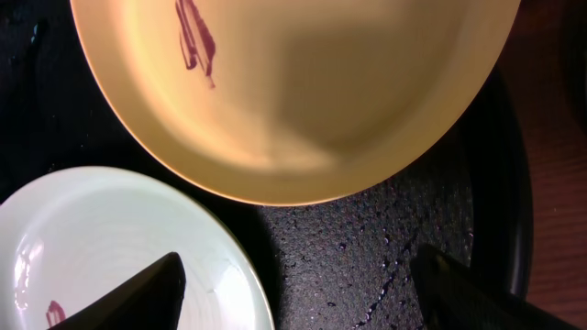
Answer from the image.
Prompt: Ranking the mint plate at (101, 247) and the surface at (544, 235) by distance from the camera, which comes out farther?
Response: mint plate at (101, 247)

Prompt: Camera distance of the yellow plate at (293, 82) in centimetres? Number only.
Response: 14.2

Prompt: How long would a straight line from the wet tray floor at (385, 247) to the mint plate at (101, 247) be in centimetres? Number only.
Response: 16.3

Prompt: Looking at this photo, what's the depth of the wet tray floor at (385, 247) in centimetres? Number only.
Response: 15.4

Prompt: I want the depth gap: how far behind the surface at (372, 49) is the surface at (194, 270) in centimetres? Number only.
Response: 3.1

